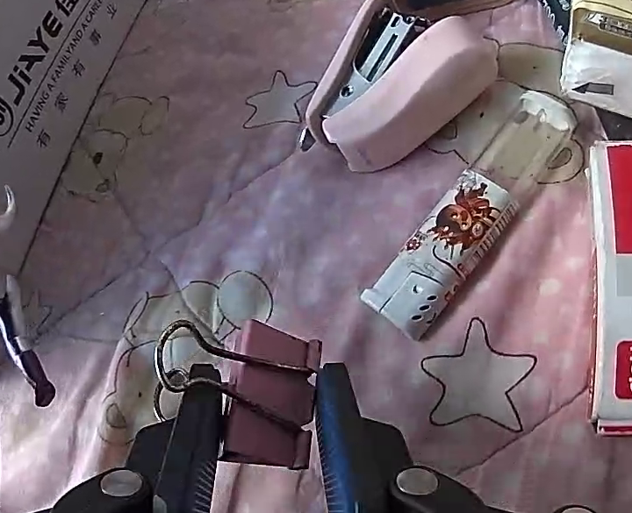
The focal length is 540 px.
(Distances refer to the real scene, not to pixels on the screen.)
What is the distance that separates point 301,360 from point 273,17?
161mm

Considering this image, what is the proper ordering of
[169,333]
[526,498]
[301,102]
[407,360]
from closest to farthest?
1. [526,498]
2. [407,360]
3. [169,333]
4. [301,102]

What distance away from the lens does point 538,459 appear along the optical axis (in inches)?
4.55

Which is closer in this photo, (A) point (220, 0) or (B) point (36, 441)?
(B) point (36, 441)

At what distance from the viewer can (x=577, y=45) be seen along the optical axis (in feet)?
0.374

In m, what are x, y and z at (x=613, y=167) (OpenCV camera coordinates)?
(0.075, -0.022, 0.120)

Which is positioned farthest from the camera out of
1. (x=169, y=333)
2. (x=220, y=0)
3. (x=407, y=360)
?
(x=220, y=0)

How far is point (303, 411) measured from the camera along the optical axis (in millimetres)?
118

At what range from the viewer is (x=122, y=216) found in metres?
0.203

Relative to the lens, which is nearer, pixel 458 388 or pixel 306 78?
pixel 458 388

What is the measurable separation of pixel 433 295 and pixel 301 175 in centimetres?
6.5

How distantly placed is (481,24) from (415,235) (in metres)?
0.090

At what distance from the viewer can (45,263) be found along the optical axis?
211mm

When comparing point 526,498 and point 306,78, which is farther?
point 306,78

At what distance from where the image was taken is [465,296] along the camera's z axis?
14.0 cm

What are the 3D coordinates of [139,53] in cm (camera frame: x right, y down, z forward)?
(-8.9, -10.4, 25.2)

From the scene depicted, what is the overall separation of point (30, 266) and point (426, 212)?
0.557 ft

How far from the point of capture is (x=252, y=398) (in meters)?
0.112

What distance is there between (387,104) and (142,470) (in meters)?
0.117

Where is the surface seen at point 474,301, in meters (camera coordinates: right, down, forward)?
(0.042, 0.012, 0.138)

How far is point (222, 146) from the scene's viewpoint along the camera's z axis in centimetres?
19.8

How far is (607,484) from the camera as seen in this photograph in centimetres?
10.6

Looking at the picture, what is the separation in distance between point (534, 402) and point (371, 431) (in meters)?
0.050
